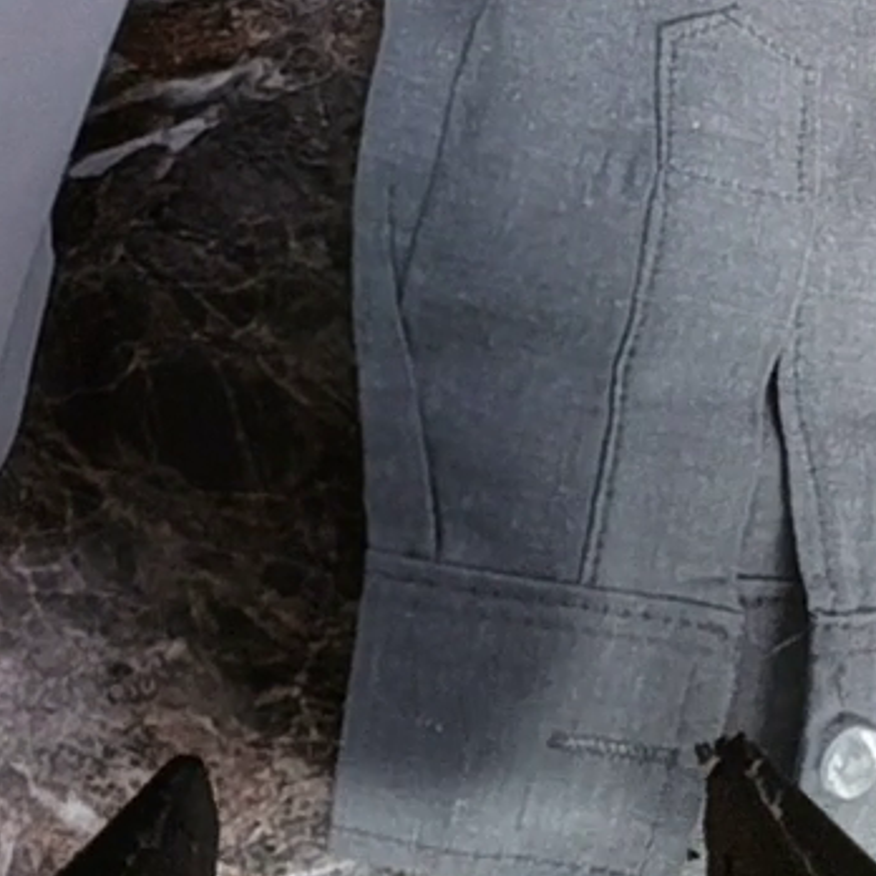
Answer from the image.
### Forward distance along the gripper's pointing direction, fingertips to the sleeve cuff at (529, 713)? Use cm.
About 2.8 cm

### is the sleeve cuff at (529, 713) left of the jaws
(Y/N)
N

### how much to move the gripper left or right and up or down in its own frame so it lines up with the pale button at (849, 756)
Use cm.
Right: 6.6 cm, then down: 2.7 cm

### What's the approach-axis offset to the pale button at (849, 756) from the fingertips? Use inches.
About 0.8 in

